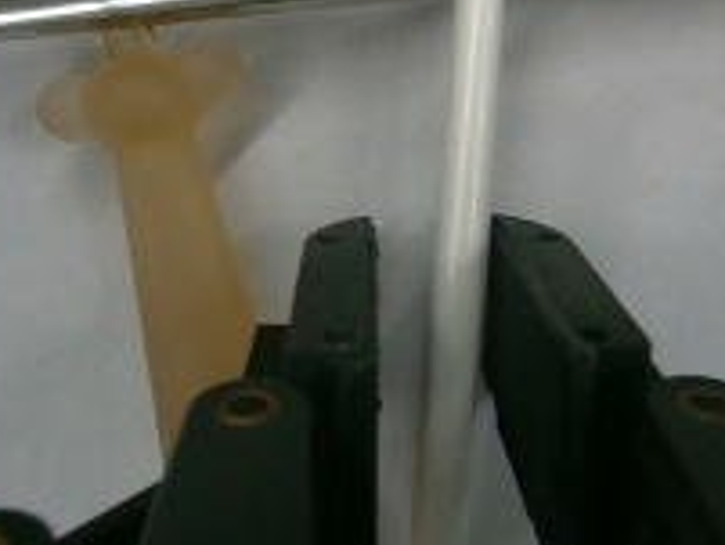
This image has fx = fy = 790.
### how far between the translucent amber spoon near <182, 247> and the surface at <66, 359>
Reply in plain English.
Measured in 3D, the distance from the translucent amber spoon near <182, 247> to the surface at <66, 359> is 27 millimeters.

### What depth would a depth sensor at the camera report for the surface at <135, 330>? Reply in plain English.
The distance from the camera to the surface at <135, 330> is 113 millimeters.

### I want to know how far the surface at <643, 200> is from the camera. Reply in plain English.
From where the picture was taken, the surface at <643, 200> is about 113 millimeters away.

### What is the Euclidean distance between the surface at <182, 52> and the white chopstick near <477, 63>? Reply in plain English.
The real-world distance between the surface at <182, 52> and the white chopstick near <477, 63> is approximately 40 millimeters.

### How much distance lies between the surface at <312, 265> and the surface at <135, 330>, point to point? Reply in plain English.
The actual distance between the surface at <312, 265> and the surface at <135, 330> is close to 40 millimeters.

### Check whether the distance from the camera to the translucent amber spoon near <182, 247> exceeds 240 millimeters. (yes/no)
No.

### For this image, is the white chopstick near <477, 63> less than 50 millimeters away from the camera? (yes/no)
No.

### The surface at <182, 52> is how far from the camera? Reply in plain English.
The surface at <182, 52> is at a depth of 102 millimeters.

